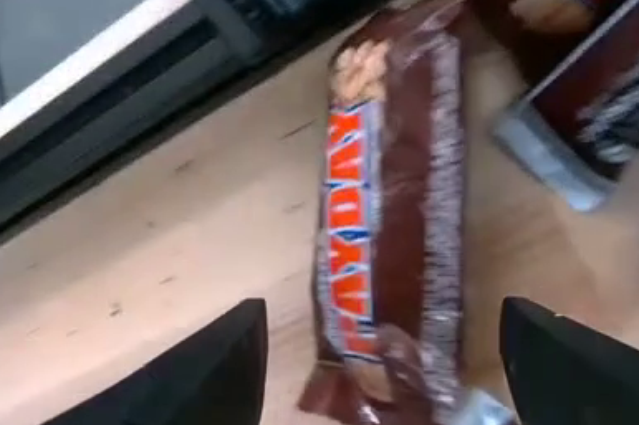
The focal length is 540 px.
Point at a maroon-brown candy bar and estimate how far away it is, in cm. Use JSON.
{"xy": [388, 301], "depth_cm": 11.3}
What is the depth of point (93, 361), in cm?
17.2
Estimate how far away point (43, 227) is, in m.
0.179
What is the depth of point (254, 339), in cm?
9.2
